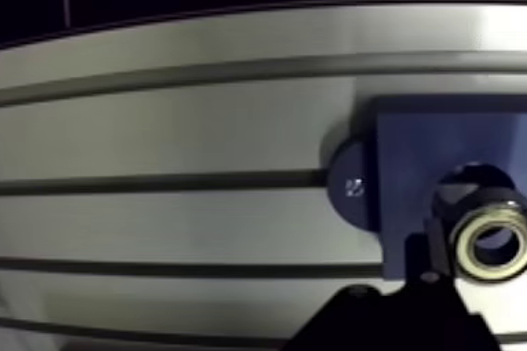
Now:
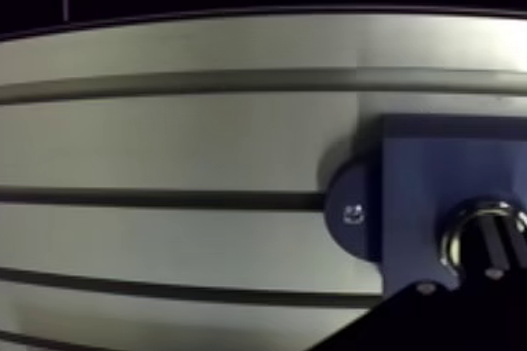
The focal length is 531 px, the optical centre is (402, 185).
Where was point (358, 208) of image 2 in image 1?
[357, 182]
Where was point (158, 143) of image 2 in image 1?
[172, 132]
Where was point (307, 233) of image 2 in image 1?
[311, 208]
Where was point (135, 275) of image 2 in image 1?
[153, 258]
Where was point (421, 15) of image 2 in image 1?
[408, 4]
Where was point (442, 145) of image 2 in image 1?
[431, 121]
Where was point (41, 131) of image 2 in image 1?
[60, 127]
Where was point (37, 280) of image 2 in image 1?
[60, 268]
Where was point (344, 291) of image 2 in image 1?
[348, 261]
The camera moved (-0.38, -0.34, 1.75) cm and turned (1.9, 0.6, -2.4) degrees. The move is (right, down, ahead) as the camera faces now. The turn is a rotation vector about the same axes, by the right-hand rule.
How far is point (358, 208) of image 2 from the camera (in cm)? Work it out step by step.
In image 1: (357, 182)
Lens distortion: small
Without the rotation = (357, 182) rotated by (-1.9, -0.6, 2.4) degrees = (351, 198)
Disparity in y = 198 - 208 = -10 px
Pixels from centre = 198 - 185 = 13 px
Depth = (focal length * move down - pixels from centre * move ahead) / disparity = (531 * (-0.34) - 13 * 1.75) / (-10) = (-180.54 - 22.75) / (-10) = -203.29 / (-10) = 20.3 cm
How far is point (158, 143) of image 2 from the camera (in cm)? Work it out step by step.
In image 1: (172, 132)
Lens distortion: too large to triangulate
Estimated depth: about 19.6 cm
